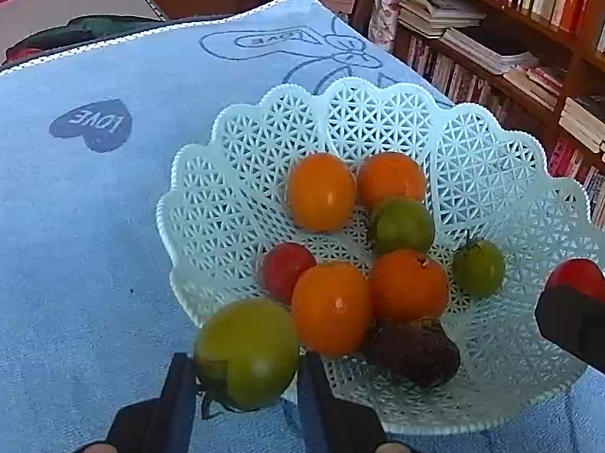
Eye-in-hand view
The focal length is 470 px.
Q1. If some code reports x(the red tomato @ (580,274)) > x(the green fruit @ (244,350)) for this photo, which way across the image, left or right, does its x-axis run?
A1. Right.

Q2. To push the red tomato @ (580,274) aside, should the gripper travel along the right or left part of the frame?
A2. Right.

